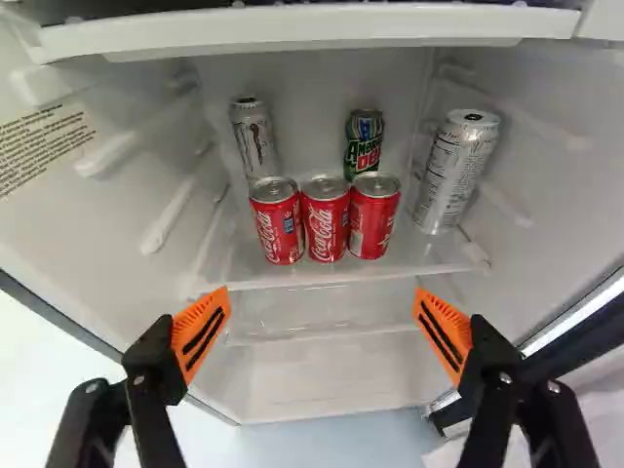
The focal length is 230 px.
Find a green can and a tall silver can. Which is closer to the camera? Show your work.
Green can: pixel (365, 146), depth: about 39.2 cm
Tall silver can: pixel (455, 171), depth: about 27.3 cm
Comparison: 27.3 < 39.2
Closer: tall silver can
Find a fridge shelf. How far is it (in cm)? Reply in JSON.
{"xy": [341, 277], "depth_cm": 29.8}
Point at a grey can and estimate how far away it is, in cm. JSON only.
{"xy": [253, 139], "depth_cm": 34.4}
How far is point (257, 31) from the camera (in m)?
0.134
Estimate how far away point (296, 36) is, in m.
0.138
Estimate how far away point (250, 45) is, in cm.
14.4
